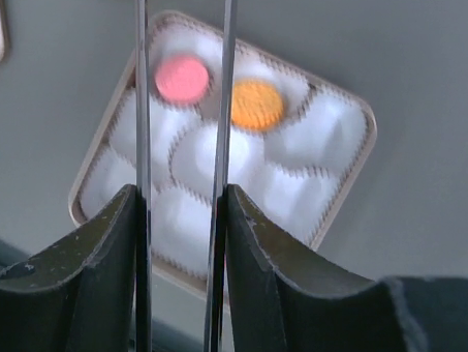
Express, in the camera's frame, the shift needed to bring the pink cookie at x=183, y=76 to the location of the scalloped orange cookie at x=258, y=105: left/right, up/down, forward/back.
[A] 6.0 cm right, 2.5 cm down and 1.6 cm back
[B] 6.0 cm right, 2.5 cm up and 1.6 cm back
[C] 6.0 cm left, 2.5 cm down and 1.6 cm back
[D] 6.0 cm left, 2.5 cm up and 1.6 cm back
A
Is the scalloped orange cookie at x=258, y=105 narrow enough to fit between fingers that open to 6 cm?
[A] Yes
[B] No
A
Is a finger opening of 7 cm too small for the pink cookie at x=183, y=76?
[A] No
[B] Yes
A
